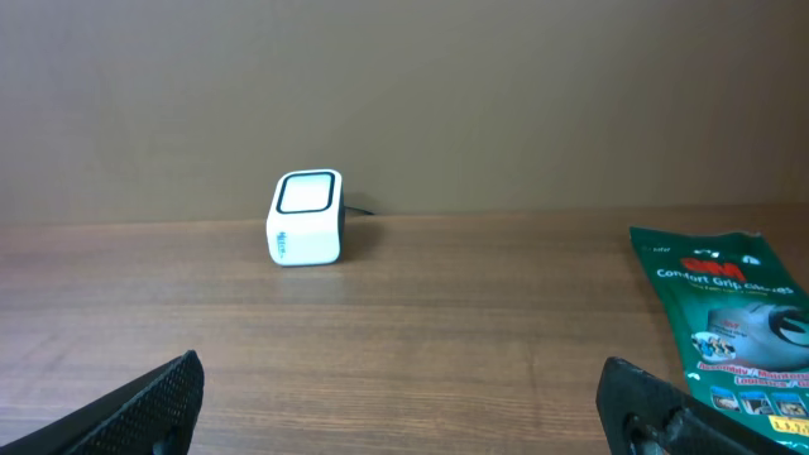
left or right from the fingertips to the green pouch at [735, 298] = right
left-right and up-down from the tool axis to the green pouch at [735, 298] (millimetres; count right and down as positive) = [317, 153]
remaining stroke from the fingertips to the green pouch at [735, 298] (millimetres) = 254
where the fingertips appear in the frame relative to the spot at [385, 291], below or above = below
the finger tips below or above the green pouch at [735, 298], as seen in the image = below
